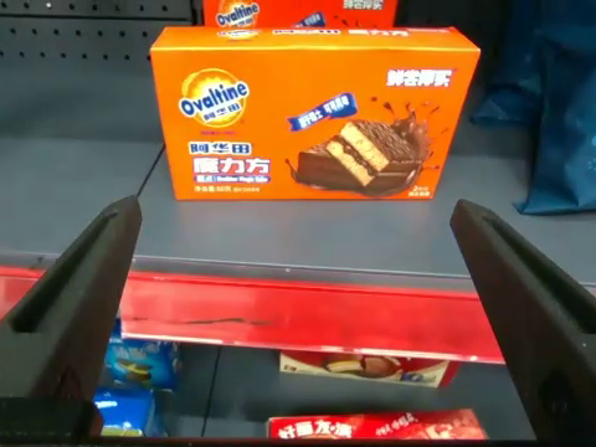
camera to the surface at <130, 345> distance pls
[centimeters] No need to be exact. Approx. 53 cm.
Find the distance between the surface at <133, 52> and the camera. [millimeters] Approx. 453 mm.
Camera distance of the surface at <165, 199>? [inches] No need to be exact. Approx. 11 in.
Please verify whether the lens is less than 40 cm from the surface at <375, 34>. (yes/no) Yes.
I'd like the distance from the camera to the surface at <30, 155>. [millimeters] Approx. 313 mm.
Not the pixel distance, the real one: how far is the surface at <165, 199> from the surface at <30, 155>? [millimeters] Approx. 135 mm.
